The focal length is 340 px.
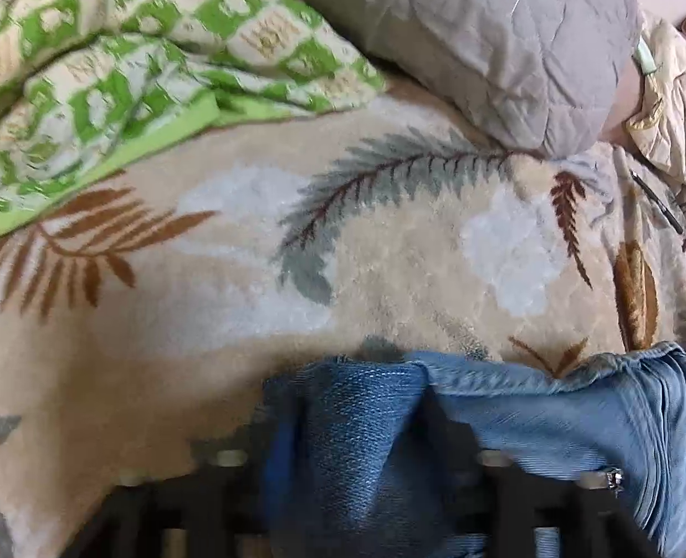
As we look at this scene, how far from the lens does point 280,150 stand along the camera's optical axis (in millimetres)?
202

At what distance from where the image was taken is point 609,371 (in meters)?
0.109

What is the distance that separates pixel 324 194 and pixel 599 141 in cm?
48.2

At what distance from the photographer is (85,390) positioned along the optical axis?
11.3 cm

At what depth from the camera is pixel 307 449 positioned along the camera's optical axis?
0.090 meters

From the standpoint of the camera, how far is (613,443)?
9.1 cm

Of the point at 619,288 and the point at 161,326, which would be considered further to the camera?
the point at 619,288

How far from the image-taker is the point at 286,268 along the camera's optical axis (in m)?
0.165

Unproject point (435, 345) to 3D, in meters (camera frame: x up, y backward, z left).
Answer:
(-0.033, -0.165, -0.047)

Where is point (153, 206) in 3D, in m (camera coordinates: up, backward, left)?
(0.041, -0.163, 0.103)

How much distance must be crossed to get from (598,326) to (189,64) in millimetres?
352

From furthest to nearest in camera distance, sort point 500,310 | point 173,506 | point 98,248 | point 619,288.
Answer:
point 619,288 > point 500,310 > point 98,248 > point 173,506

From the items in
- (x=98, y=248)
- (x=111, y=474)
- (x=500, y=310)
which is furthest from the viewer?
(x=500, y=310)

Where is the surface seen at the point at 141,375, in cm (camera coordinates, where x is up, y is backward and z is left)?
(-4.0, -12.5, 8.8)

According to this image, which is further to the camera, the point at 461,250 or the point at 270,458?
the point at 461,250

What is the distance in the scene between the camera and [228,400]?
0.428 feet

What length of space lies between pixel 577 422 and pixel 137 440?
176 mm

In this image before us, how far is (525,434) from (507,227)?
161 mm

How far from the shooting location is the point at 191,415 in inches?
4.86

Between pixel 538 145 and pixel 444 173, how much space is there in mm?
99

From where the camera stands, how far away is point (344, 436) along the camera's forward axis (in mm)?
86

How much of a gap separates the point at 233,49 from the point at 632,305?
378 mm

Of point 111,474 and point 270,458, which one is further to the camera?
point 111,474
